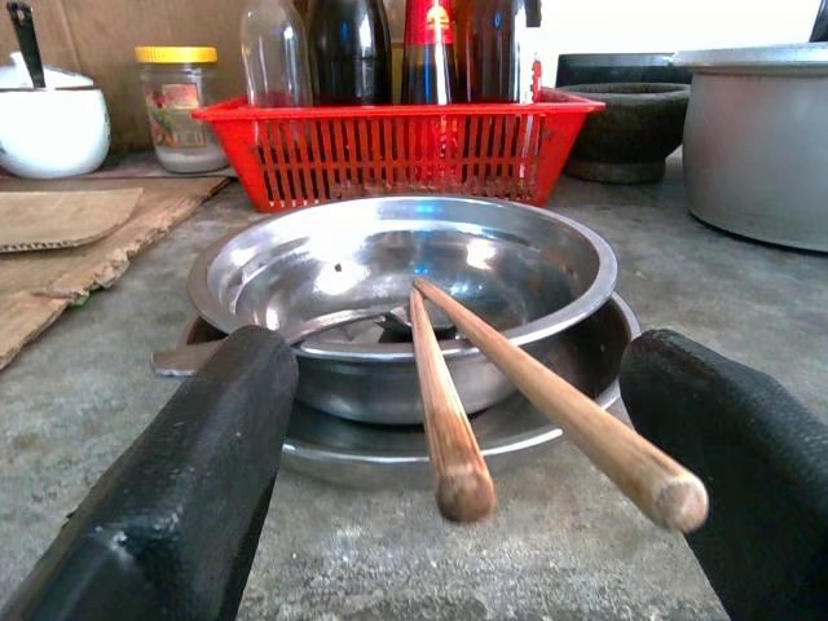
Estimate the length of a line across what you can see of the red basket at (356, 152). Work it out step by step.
Actual size ≈ 26.4 cm
Endpoints: (228, 157), (571, 146)
Size in the image = sqrt((571 - 228)^2 + (157 - 146)^2) = 343 px
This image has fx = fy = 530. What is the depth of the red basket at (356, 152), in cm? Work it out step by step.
Distance from the camera = focal length * actual size / size in the image = 530 * 26.4 / 343 = 40.8 cm
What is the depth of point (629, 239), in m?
0.36
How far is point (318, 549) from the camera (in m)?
0.14
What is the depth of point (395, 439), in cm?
15.8
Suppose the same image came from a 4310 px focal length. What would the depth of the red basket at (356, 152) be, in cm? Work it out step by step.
Distance from the camera = focal length * actual size / size in the image = 4310 * 26.4 / 343 = 331.7 cm
